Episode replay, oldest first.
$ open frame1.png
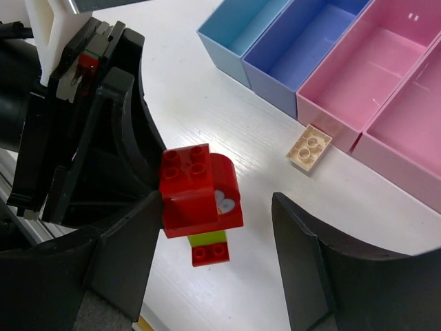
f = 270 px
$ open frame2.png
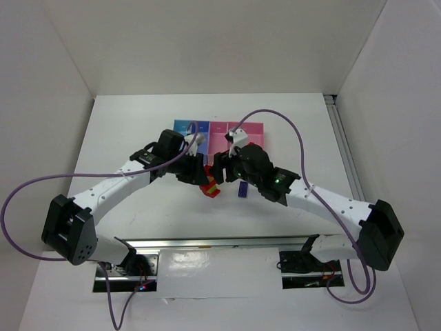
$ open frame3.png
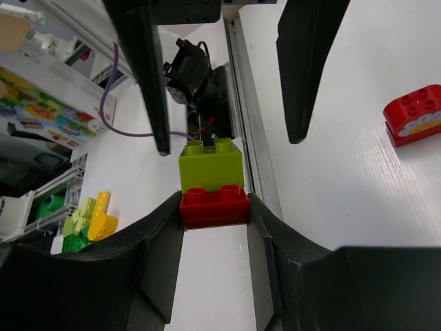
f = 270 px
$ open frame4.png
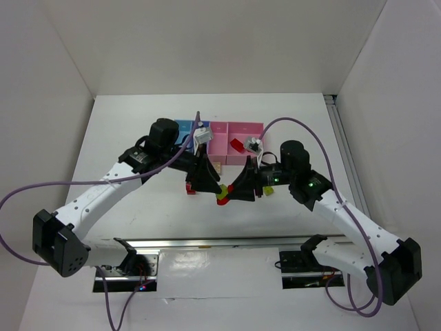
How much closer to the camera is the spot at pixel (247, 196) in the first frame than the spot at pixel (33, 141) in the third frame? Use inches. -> 85.8
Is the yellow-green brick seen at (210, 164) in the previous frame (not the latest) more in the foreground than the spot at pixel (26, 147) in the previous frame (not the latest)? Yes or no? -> yes
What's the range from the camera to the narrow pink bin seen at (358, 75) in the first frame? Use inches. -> 13.0
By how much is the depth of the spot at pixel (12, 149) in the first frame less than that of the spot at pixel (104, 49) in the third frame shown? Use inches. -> 19.8
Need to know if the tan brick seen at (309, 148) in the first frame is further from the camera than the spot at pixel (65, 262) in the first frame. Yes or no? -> yes
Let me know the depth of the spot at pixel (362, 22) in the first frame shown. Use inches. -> 11.3
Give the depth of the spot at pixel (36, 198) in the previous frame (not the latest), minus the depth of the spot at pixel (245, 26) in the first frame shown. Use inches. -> 18.3
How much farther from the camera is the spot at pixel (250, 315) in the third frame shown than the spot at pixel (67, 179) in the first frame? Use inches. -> 8.5
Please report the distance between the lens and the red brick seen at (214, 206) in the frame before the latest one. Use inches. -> 4.9
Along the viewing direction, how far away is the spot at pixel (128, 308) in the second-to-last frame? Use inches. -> 2.6
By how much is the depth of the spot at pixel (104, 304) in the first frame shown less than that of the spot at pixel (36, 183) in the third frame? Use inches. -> 110.4
